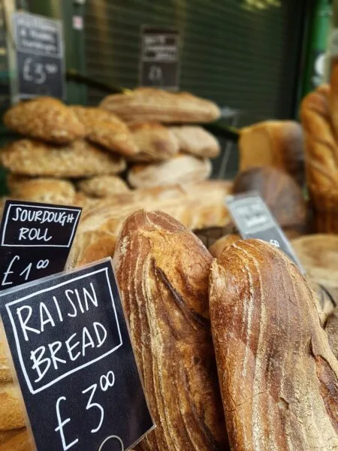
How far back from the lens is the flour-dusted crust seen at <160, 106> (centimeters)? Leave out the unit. 160.5
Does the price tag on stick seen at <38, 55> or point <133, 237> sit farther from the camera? price tag on stick seen at <38, 55>
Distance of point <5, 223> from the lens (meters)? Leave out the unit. 0.865
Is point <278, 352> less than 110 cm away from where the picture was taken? yes
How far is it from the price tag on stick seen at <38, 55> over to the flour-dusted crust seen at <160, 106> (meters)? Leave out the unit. 0.297
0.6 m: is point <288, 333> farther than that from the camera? yes
